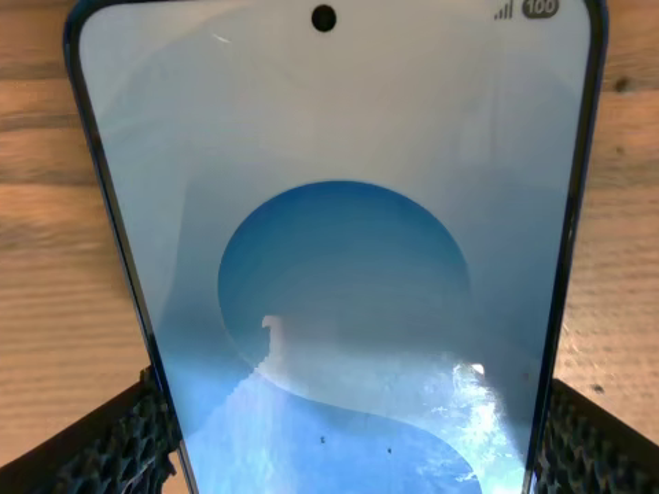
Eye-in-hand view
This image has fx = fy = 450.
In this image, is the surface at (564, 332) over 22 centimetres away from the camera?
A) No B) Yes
A
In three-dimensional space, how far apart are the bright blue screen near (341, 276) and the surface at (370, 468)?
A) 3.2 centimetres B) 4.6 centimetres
B
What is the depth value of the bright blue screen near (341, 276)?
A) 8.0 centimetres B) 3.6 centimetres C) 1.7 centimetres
A
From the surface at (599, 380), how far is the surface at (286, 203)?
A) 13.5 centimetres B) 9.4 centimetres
B
